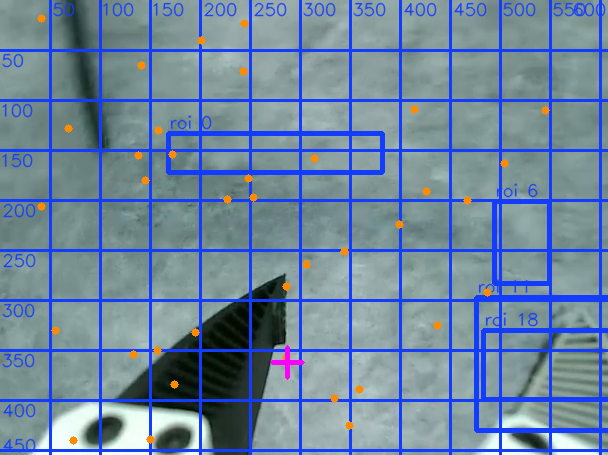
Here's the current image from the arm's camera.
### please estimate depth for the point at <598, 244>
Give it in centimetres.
Around 14.2 cm

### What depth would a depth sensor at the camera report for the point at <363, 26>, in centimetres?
Around 14.4 cm

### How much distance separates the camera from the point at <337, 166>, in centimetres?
Around 14.7 cm

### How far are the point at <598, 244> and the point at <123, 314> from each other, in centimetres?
Around 16.6 cm

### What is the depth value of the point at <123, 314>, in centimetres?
Around 15.7 cm

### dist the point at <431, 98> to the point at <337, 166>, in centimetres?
Around 3.8 cm

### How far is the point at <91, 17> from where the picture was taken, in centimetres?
Around 15.1 cm

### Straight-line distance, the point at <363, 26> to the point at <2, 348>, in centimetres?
Around 17.6 cm

